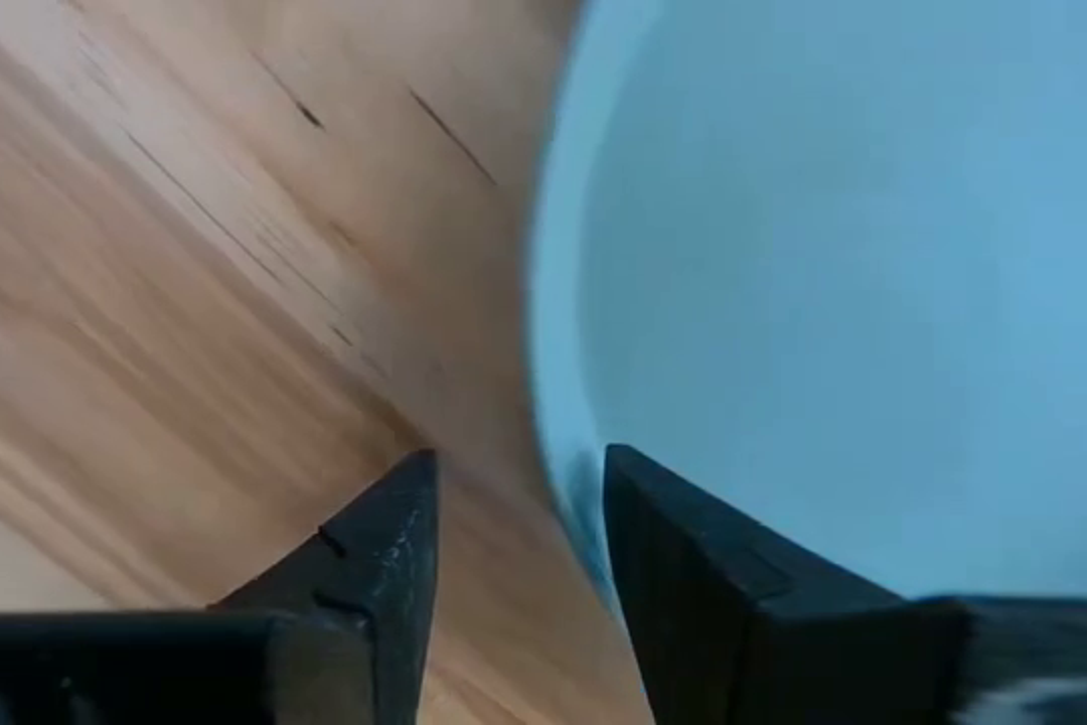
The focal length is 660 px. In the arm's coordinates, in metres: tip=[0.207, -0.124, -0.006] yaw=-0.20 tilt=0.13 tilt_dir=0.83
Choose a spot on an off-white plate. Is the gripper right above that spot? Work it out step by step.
Off-white plate: pixel (810, 280)
Going straight down, the gripper lands at: (518, 454)
Offset right in the image ~ 0.050 m
Offset up in the image ~ 0.032 m
Image right, in the arm's axes = (cos(yaw), sin(yaw)) = (cos(-0.20), sin(-0.20)) = (0.980, -0.199)
Image up, in the arm's axes = (-sin(yaw), cos(yaw)) = (0.199, 0.980)
Move = offset right * image right + offset up * image up = 0.050 * (0.980, -0.199) + 0.032 * (0.199, 0.980) = (0.055, 0.021) m
Target = tip + move = (0.207, -0.124) + (0.055, 0.021) = (0.262, -0.103) m
Length of the move = sqrt(0.055**2 + 0.021**2) = 0.059 m
Lined up (within 0.02 m)? 0.059 >= 0.02, so no
